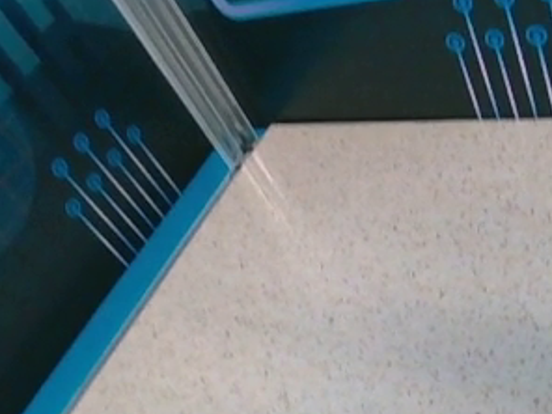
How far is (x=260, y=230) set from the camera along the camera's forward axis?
74.1 cm

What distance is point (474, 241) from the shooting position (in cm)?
59.6

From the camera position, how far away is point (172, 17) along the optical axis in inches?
32.13

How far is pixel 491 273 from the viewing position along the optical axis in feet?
1.849

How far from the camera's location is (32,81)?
728mm

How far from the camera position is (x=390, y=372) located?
1.775 ft

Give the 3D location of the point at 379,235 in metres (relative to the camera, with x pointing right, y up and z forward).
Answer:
(0.093, -0.027, 0.653)

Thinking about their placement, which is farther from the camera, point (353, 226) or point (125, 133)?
point (125, 133)

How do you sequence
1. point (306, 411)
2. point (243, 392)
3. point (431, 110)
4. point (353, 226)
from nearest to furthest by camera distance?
point (306, 411) < point (243, 392) < point (353, 226) < point (431, 110)

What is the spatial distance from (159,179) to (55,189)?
0.448 ft

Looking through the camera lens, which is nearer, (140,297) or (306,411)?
(306,411)

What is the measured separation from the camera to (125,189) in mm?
814

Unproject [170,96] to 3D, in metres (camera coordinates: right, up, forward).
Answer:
(-0.121, 0.126, 0.858)

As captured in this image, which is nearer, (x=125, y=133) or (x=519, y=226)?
(x=519, y=226)

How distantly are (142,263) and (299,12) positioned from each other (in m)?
0.315

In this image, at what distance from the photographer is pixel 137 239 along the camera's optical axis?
0.827 meters

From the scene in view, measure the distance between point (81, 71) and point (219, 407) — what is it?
38.0 cm

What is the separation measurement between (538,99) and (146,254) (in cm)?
43.8

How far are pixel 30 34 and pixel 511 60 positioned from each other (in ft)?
1.478

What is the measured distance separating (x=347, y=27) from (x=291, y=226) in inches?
7.79

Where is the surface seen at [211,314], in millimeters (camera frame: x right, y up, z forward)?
(-60, -101, 683)

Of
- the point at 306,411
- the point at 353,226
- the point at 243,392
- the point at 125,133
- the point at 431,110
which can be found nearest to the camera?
the point at 306,411

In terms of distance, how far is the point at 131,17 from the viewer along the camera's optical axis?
80.1cm
